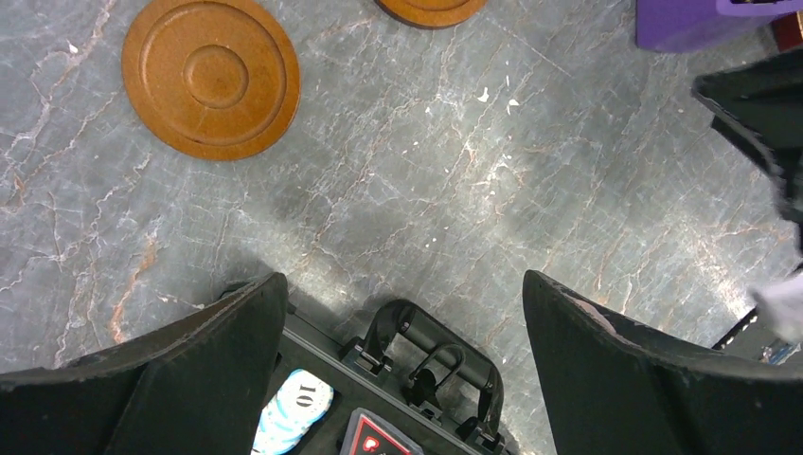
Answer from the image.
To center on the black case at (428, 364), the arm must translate right.
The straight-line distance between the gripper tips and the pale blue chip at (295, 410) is 19 centimeters.
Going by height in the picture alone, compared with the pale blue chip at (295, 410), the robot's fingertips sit higher.
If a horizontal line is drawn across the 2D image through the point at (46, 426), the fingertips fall above it.
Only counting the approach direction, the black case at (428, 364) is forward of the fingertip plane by 5 centimeters.
